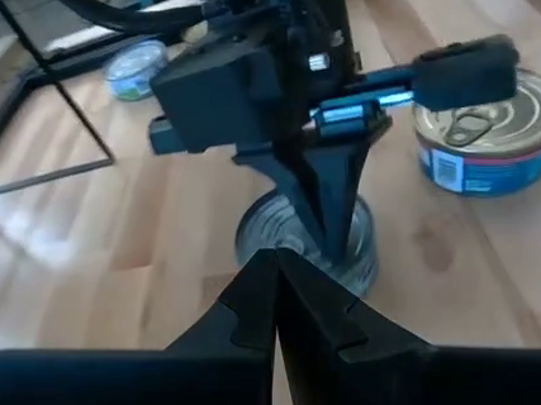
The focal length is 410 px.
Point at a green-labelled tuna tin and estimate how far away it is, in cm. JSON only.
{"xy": [141, 60], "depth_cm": 49.6}
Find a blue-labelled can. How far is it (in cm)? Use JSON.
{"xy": [487, 142], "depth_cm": 23.8}
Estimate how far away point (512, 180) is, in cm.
24.5
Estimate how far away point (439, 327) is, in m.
0.22
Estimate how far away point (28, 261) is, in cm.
36.2
